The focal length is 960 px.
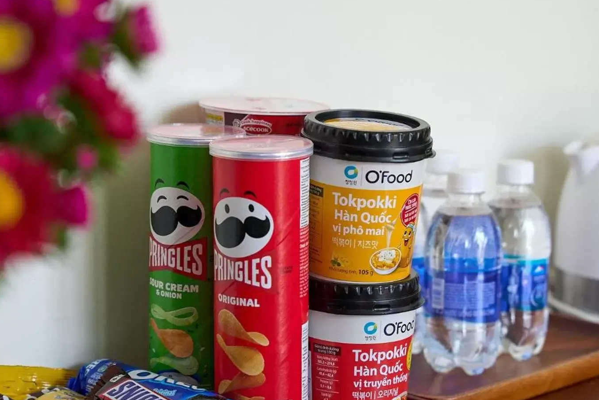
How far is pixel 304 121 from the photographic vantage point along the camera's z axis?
2.93ft

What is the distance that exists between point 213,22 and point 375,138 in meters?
0.27

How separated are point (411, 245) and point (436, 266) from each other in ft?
0.77

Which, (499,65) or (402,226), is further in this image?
(499,65)

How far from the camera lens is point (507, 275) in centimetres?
118

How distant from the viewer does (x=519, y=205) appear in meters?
1.25

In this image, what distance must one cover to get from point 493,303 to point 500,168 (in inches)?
7.8

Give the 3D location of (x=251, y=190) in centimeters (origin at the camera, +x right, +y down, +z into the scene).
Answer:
(-4, -1, 79)

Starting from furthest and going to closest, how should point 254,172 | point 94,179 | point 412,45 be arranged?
1. point 412,45
2. point 254,172
3. point 94,179

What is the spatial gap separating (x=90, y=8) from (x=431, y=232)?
78 centimetres

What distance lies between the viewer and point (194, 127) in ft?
3.00

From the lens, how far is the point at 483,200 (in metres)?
1.19

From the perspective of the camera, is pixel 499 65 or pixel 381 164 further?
pixel 499 65

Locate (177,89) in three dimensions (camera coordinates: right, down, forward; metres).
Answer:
(-0.13, -0.11, 0.99)

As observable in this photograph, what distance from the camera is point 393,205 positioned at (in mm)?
859

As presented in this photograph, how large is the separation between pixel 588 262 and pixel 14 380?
83 centimetres

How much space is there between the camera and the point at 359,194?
852 millimetres

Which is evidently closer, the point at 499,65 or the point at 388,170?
the point at 388,170

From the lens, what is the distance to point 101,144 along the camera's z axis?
1.41 feet

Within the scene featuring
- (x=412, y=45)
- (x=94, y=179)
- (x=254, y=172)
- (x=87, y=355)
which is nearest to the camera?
(x=94, y=179)

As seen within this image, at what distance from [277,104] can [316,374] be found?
280 millimetres

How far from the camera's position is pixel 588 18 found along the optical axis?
1541 millimetres

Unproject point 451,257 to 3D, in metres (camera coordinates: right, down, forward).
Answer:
(0.18, 0.07, 1.12)
